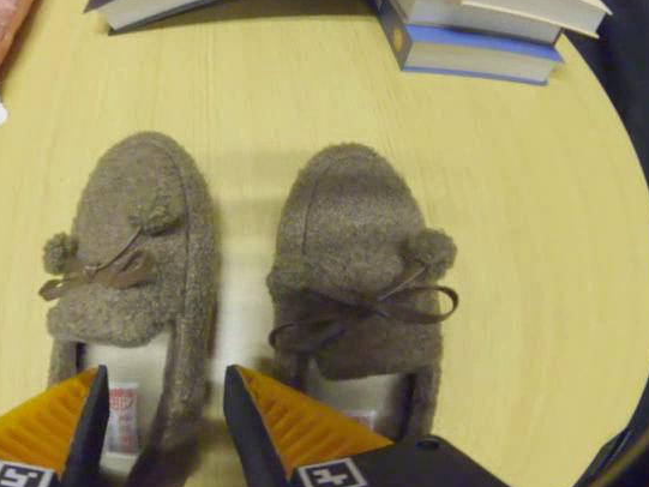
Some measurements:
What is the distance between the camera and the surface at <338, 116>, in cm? 26.3 centimetres
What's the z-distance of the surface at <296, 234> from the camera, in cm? 17.8 centimetres
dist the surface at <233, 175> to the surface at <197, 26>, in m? 0.181 metres
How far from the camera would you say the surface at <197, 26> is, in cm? 28.0 centimetres
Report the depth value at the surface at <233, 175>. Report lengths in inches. 9.4 inches
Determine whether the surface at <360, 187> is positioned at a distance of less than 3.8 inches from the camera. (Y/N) N
